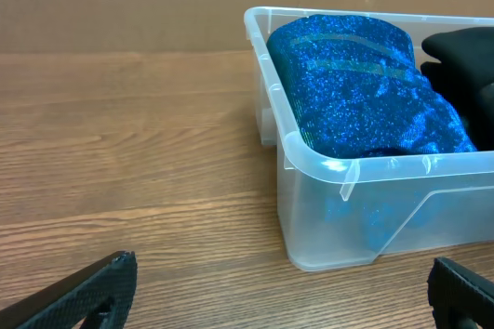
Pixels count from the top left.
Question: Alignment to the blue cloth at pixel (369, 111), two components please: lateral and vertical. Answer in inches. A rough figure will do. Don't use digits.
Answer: Right by three inches, up by zero inches

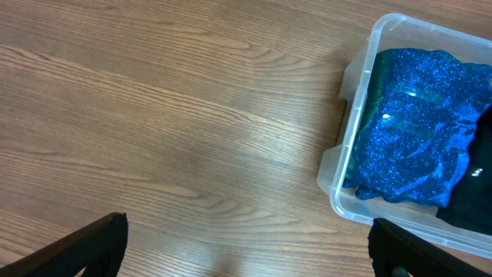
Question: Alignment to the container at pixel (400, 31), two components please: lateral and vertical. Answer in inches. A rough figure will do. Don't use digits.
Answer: Right by eight inches, up by two inches

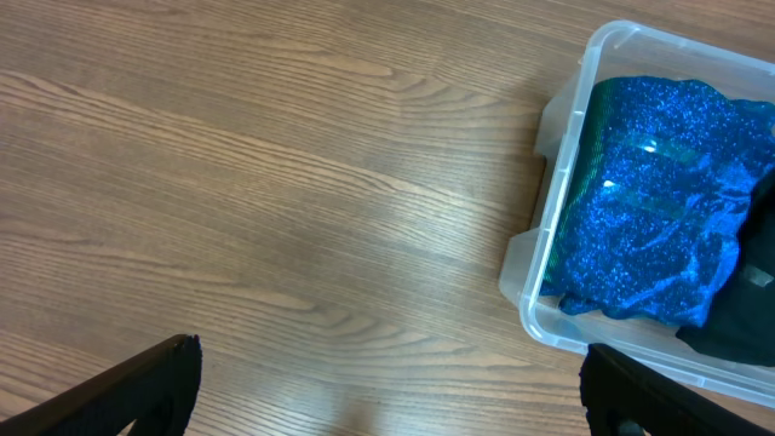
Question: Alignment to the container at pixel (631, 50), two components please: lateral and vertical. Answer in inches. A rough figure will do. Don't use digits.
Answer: Right by eight inches, up by two inches

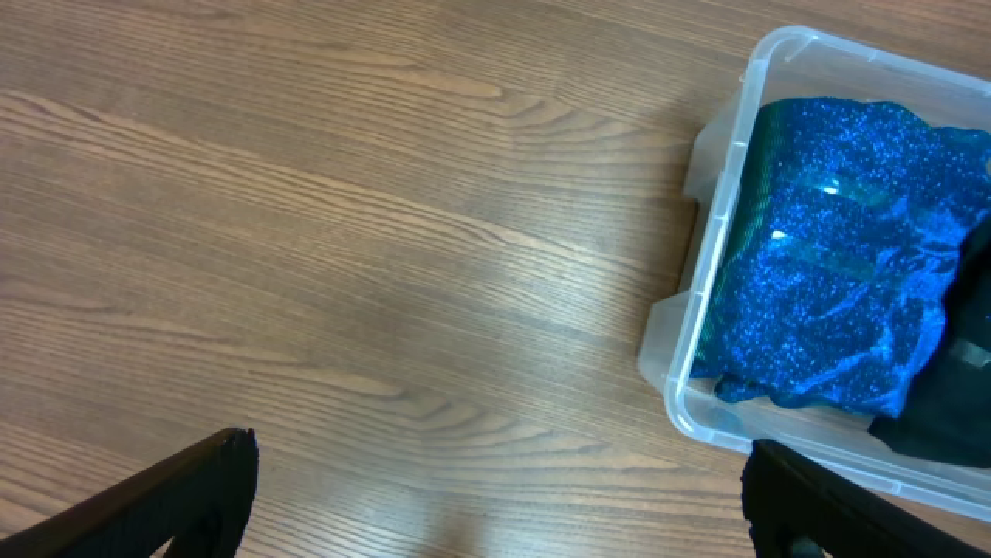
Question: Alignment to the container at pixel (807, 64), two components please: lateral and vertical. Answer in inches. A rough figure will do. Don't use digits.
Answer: Right by eight inches, up by two inches

